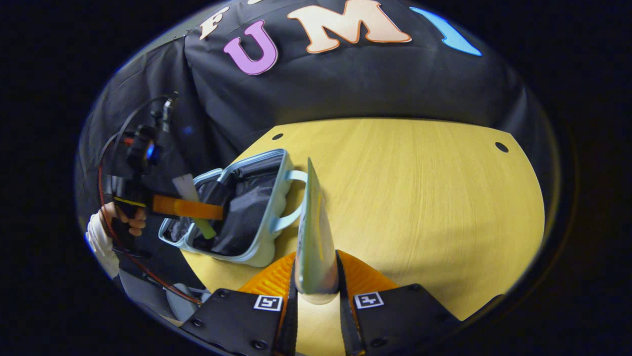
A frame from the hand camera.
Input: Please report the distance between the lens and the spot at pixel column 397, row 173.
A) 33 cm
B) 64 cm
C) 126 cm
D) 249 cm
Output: A
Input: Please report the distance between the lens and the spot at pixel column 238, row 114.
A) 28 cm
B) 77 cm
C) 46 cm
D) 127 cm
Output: B
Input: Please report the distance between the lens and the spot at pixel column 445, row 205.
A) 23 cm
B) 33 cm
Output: A
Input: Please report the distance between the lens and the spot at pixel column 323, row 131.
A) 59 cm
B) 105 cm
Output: A
